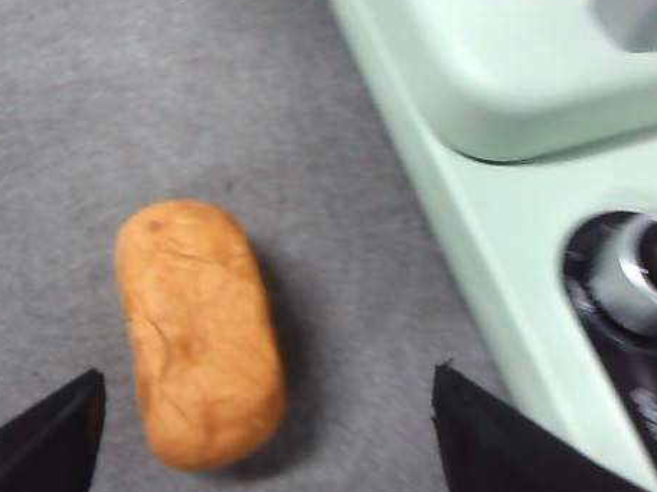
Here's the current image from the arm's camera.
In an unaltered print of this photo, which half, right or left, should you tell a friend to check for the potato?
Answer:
Left
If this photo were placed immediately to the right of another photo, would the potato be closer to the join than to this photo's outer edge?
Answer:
Yes
